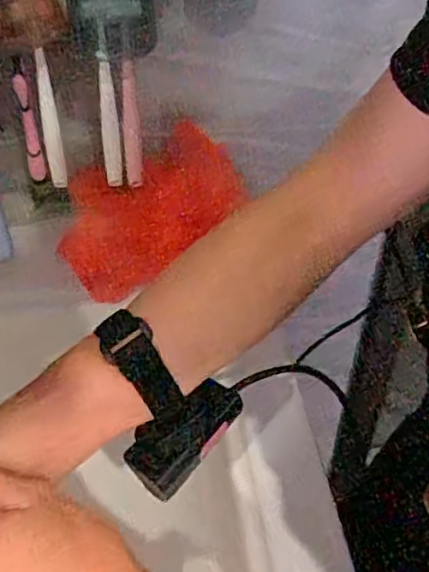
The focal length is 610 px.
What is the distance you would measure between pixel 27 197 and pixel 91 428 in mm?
386

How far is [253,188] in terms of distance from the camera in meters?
0.69

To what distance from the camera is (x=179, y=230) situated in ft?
2.26

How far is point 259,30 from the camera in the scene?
579 millimetres

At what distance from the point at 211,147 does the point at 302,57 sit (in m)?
0.13

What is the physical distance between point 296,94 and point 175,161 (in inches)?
5.78

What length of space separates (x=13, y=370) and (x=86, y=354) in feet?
0.92

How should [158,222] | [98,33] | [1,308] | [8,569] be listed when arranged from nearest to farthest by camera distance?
1. [8,569]
2. [98,33]
3. [1,308]
4. [158,222]

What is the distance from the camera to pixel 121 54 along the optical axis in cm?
53.5

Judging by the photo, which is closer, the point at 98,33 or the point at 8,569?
the point at 8,569

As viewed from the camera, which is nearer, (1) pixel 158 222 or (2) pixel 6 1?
(2) pixel 6 1

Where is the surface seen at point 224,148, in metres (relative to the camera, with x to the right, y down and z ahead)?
(0.011, -0.149, 0.654)

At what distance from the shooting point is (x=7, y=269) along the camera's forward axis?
0.62 metres

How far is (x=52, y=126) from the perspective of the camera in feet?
1.67

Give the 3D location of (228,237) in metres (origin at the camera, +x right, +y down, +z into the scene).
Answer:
(0.008, -0.027, 0.339)

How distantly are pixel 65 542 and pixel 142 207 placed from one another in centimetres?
43.5

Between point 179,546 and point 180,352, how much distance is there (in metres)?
0.23

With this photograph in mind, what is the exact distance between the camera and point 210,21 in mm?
551

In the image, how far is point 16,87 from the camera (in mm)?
484

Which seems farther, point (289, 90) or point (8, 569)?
point (289, 90)

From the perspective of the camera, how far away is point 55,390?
1.080 ft

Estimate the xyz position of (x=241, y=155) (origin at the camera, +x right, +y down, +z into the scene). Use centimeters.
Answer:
(2.9, -14.3, 66.3)

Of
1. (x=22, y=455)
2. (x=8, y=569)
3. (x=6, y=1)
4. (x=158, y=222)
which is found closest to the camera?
(x=8, y=569)
